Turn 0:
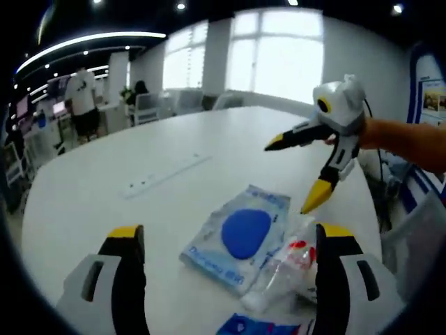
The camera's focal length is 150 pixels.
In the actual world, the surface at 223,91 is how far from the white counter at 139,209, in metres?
2.93 m
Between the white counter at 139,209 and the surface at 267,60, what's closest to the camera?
the white counter at 139,209
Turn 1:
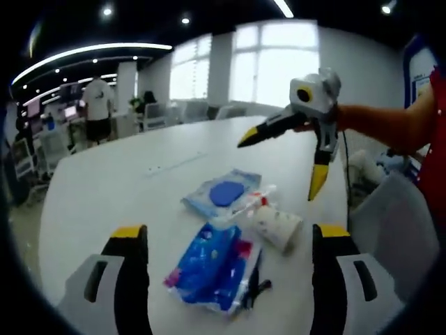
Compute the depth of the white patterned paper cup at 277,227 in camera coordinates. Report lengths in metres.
0.22 m
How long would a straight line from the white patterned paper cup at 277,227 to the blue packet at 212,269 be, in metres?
0.13 m
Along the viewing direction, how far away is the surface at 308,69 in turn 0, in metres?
1.70 m
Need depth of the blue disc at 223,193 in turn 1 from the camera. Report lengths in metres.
0.37 m
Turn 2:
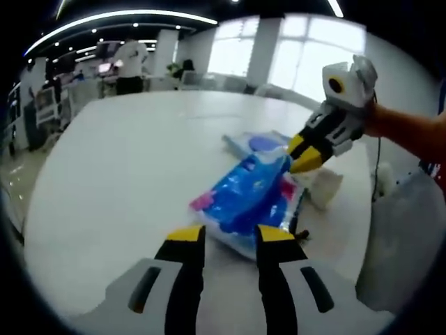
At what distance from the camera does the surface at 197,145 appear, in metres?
0.31 m
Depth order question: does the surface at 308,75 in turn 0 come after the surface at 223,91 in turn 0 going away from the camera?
nope
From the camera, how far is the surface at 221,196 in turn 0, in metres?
0.32 m
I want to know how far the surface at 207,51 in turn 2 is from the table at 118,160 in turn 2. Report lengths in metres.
5.13 m
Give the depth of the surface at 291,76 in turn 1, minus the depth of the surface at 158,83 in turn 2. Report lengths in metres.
-0.32 m
